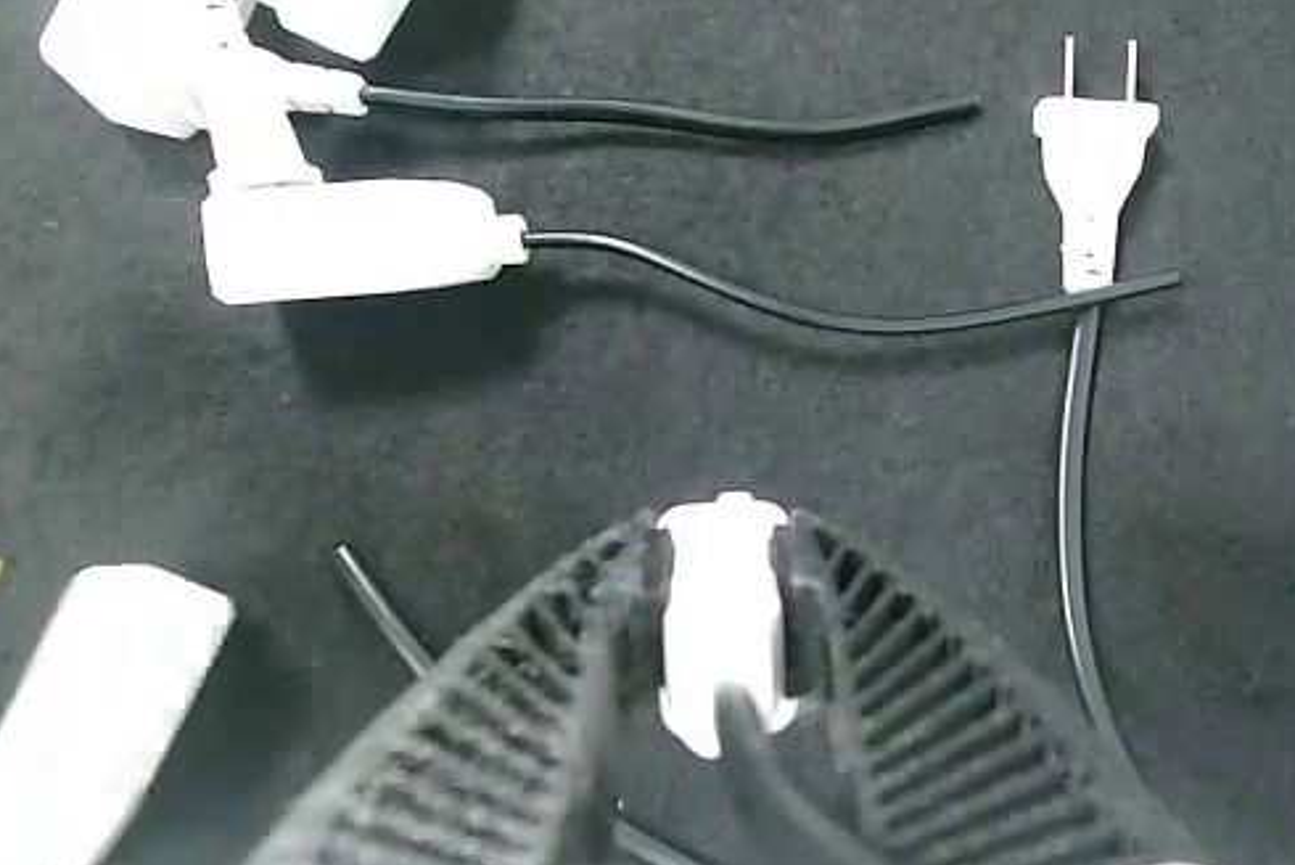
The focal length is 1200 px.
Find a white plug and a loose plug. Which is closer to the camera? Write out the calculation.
White plug: at (720, 652), depth ≈ 12.1 cm
Loose plug: at (1092, 152), depth ≈ 24.2 cm
Comparison: 12.1 < 24.2
Answer: white plug
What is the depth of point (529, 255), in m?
0.249
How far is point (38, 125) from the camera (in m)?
0.264
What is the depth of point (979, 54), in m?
0.256
